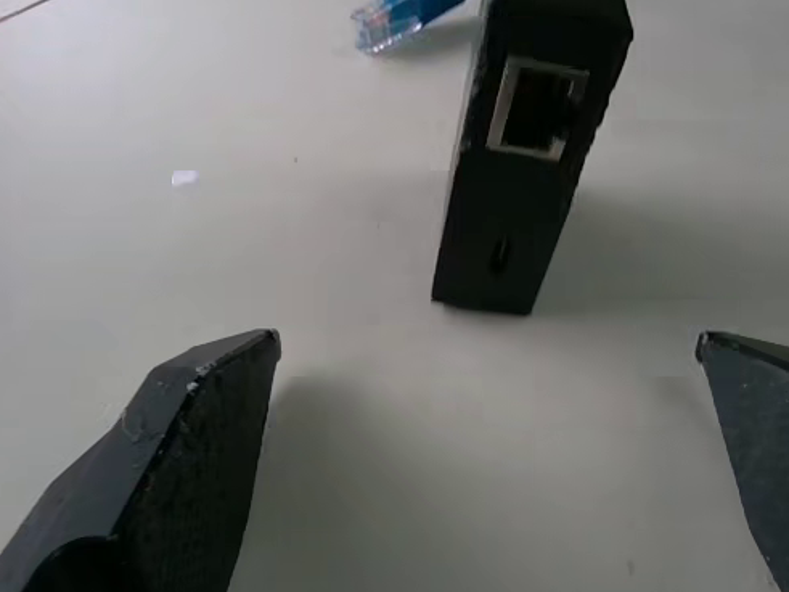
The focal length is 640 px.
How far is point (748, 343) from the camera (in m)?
0.092
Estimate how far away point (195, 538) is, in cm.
6.8
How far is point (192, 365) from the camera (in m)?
0.076
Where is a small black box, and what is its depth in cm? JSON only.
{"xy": [550, 50], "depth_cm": 8.1}
